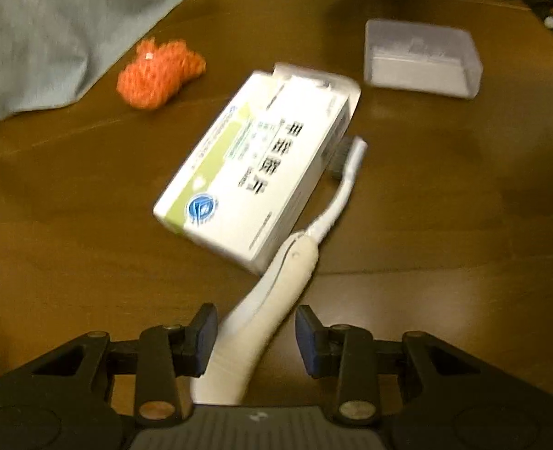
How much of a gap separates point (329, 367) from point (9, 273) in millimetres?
263

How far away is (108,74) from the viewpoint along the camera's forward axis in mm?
291

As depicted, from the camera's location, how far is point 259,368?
0.153 meters

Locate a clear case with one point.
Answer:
[421, 59]

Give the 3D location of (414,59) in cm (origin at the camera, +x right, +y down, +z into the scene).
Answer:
(10.1, -11.9, 20.8)

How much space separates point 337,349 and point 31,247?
24.5cm

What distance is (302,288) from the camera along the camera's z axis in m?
0.160

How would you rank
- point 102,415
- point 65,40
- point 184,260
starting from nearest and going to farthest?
point 102,415 → point 184,260 → point 65,40

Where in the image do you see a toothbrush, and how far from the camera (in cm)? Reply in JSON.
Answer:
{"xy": [281, 277], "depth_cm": 15.7}

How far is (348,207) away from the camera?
7.07 inches

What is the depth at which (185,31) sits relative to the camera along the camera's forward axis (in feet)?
0.962

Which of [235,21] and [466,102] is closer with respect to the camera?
[466,102]

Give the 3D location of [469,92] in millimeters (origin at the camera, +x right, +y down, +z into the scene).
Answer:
(132, -90, 190)

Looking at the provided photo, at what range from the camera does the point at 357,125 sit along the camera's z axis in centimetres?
20.1

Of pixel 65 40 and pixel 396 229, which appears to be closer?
pixel 396 229

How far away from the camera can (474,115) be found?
0.189 m

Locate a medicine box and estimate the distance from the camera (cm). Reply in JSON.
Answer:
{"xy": [253, 171], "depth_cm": 17.3}

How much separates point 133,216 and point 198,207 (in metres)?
0.063

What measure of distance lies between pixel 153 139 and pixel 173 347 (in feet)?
0.596

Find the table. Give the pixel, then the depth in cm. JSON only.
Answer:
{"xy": [474, 222], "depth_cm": 16.1}

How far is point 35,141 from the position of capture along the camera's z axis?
276 millimetres
